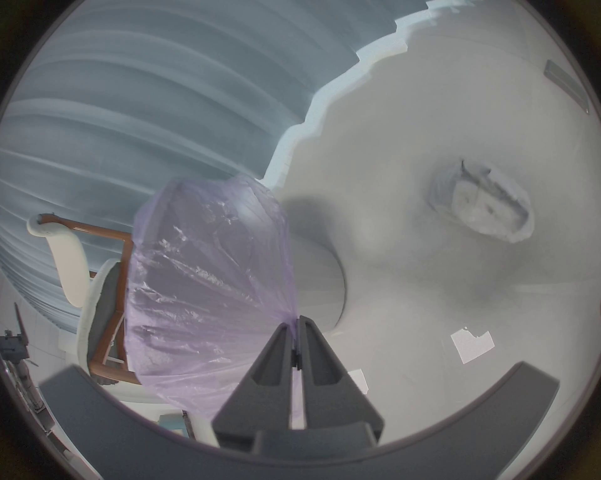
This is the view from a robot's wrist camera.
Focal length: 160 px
> Depth estimate for the point at 378,167, please. In centimetres, please. Number only.
23.0
> At what distance from the camera does the point at 202,104 appear in centimetres? Number only.
31.8
> Please compute the straight-line distance between the point at 202,104 and the point at 370,281. In centimetres, please. Number only.
57.4
> Determine whether the point at 328,106 is positioned farther from the camera than the point at 347,125.
yes
> how far away is the point at 370,281 from the camera in this shot
In centimetres, please. Number only.
20.7
> Can you tell how far the point at 299,104 is from the camera in centimetres? Number only.
36.9
